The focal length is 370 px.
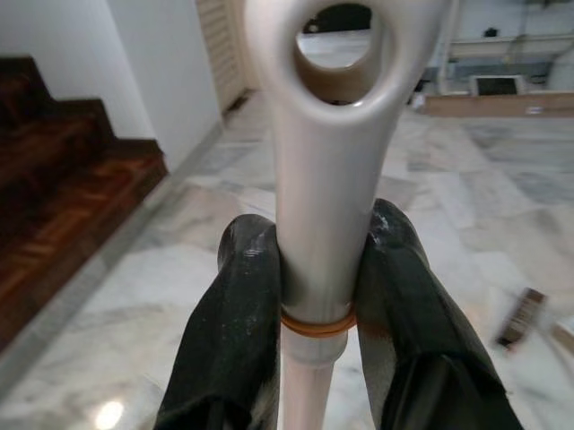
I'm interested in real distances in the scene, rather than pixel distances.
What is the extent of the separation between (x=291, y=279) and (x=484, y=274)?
1075 mm

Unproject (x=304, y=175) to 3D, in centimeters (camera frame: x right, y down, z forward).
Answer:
(0.3, -0.7, 6.7)

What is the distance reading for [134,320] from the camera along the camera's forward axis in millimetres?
998

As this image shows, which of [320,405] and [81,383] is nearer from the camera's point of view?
[320,405]

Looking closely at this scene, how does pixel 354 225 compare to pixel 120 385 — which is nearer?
pixel 354 225

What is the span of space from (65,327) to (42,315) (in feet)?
0.279

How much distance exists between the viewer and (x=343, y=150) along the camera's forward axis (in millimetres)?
63

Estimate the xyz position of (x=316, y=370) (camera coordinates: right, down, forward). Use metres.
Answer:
(0.008, 0.049, 0.115)

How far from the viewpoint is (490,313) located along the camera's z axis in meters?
0.916

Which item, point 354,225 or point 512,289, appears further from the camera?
point 512,289

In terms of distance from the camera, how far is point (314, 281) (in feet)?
0.273

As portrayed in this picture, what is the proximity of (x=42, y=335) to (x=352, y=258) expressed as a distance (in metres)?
1.116

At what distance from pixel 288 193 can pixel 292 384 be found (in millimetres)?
82

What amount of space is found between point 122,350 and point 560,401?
3.317 feet

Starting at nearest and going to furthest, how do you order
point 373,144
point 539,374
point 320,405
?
point 373,144 < point 320,405 < point 539,374

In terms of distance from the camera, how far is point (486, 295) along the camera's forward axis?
953 mm

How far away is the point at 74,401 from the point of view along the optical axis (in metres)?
0.845

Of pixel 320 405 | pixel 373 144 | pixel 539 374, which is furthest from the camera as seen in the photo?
pixel 539 374

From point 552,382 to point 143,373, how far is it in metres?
0.930

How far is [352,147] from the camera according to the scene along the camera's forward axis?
6.3cm

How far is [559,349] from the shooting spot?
84.0cm

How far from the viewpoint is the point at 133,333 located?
0.964 m

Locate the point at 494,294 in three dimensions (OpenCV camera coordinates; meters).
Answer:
(0.536, 0.210, 0.953)
